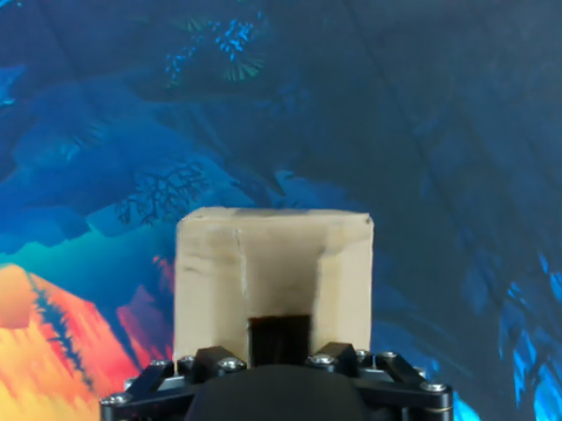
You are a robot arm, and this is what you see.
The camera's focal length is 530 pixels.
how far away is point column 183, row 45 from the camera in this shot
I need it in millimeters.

429mm

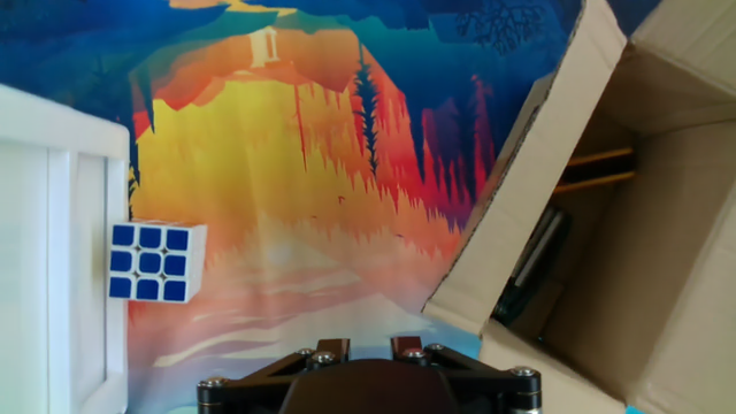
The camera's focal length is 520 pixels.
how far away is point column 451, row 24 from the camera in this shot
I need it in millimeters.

447mm

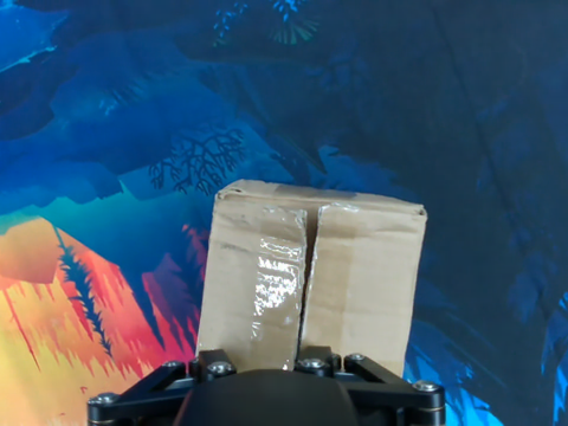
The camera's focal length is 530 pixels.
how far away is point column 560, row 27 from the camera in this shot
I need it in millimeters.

405mm

